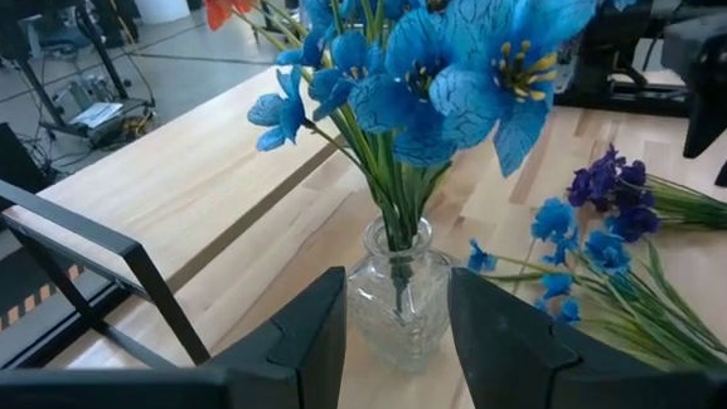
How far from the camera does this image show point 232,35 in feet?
15.27

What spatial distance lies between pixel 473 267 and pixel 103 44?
345.1 cm

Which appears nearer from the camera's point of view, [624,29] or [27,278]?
[624,29]

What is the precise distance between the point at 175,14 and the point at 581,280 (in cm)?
598.9

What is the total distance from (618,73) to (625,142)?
0.15m

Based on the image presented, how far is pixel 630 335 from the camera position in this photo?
319 mm

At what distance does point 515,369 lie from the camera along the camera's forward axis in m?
0.07

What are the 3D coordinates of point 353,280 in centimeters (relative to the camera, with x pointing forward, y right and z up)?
(28.7, -0.7, -5.3)

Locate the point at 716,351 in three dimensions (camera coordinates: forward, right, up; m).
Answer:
(0.304, 0.267, -0.111)

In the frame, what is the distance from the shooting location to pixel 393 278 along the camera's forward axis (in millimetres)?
260

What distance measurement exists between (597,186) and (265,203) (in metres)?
0.34

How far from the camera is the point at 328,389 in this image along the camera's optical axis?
0.08 meters

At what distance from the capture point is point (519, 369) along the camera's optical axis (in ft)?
0.22

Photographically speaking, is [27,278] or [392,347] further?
[27,278]

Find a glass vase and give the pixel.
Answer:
[394,313]

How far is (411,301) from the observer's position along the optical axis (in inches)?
10.25

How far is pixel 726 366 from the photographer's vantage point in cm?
29.1

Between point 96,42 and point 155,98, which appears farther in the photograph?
point 155,98
